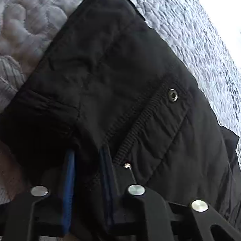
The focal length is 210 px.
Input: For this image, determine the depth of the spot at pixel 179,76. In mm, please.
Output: 201 millimetres
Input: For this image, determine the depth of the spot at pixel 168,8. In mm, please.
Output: 357 millimetres
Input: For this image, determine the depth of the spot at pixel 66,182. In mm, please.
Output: 84 millimetres
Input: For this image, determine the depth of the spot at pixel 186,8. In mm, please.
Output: 424 millimetres
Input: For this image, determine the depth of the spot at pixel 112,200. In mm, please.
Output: 77 millimetres
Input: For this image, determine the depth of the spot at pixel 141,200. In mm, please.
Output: 73 millimetres
